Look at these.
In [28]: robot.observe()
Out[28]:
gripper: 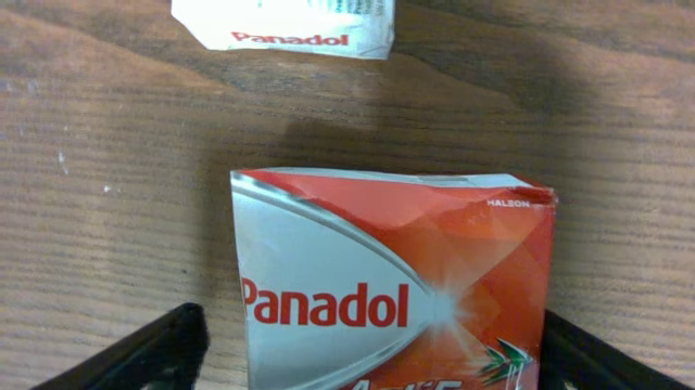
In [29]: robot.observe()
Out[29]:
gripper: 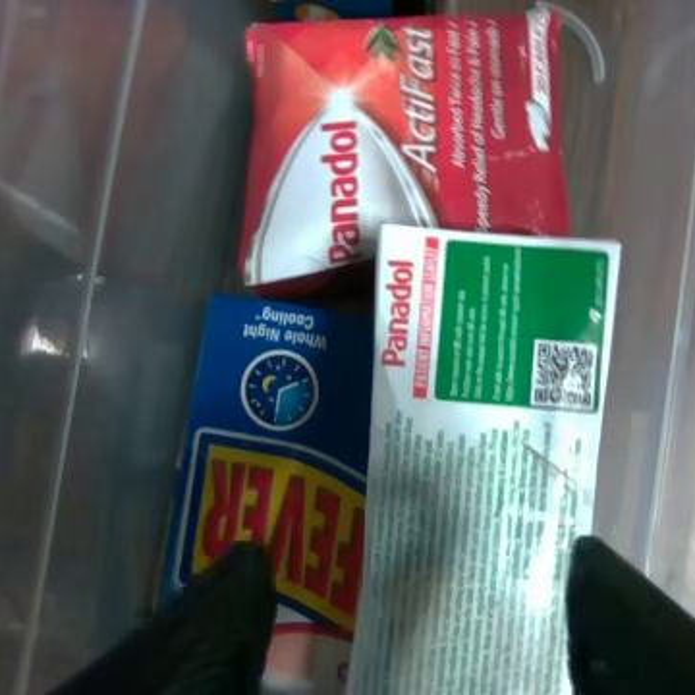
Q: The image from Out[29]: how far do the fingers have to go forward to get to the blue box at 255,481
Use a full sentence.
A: The forward distance from the fingertips along the gripper's axis to the blue box at 255,481 is 5.9 cm.
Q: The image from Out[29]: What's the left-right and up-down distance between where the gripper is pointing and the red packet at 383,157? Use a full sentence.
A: The sideways and vertical offset from the gripper's axis to the red packet at 383,157 is 0.4 cm left and 4.7 cm up.
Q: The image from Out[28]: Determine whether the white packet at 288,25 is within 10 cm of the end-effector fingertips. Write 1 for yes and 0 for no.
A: 1
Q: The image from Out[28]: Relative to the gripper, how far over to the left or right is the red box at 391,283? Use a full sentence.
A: Centering the tool tip on the red box at 391,283 calls for a sideways translation of 0.9 cm right.
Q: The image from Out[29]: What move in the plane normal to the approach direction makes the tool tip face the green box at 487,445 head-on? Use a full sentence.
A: For the TCP to aim directly at the green box at 487,445, the required in-plane correction is 1.7 cm right and 0.1 cm up.
